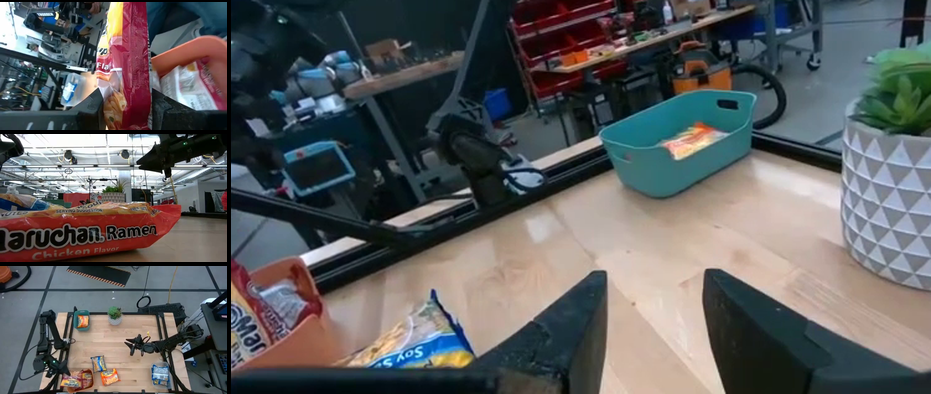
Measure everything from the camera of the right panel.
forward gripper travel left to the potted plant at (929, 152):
14.8 cm
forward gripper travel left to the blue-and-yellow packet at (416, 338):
17.2 cm
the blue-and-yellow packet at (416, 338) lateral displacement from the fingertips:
17.3 cm to the left
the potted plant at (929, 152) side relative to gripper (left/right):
right
